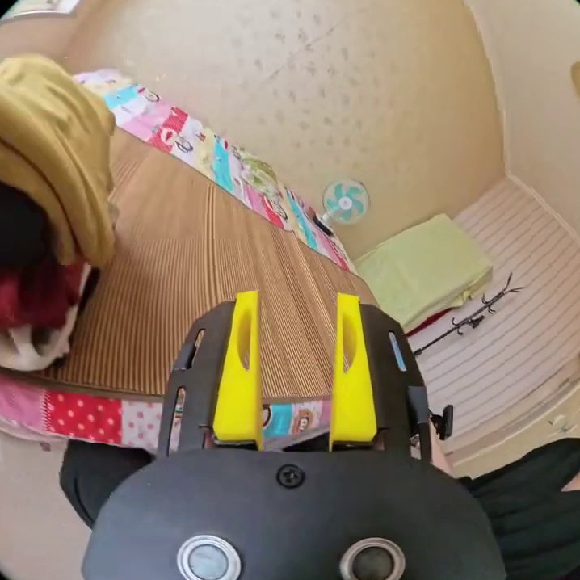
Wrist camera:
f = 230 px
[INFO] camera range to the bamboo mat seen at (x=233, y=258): 2.1ft
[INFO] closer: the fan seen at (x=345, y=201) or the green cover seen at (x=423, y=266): The fan
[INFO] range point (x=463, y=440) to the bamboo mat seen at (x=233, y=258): 9.4ft
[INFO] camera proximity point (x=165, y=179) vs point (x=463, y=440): Point (x=165, y=179)
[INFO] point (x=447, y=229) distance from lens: 7.0ft
